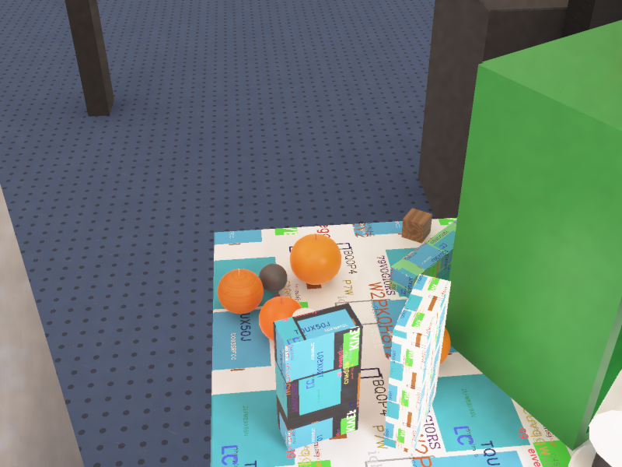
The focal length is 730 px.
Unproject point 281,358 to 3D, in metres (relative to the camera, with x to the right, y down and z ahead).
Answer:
(-0.032, 0.135, 0.785)

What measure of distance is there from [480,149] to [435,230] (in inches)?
16.09

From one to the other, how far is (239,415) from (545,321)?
0.381m

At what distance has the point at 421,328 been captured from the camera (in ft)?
2.470

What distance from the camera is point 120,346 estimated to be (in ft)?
7.081

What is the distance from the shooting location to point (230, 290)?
1.012 m

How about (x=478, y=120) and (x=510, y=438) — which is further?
(x=510, y=438)

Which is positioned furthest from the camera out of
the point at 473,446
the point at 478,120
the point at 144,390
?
the point at 144,390

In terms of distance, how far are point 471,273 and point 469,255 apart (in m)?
0.024

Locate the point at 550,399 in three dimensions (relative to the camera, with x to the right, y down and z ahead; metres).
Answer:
(0.281, 0.195, 0.856)

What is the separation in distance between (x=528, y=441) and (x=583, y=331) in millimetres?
171

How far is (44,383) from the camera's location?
51.24 inches

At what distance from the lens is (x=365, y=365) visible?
3.165 ft

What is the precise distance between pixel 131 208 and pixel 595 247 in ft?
7.400

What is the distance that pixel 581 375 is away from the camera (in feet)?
2.619

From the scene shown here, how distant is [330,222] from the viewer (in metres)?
2.678

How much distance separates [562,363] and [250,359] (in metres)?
0.396

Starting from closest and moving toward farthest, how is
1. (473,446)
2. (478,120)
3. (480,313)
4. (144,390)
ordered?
1. (478,120)
2. (473,446)
3. (480,313)
4. (144,390)

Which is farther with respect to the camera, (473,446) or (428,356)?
(473,446)

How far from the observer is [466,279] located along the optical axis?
916 millimetres

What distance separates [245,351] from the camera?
987 mm

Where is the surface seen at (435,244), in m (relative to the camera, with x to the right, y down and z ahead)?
(0.191, 0.017, 1.113)

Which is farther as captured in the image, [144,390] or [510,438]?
[144,390]
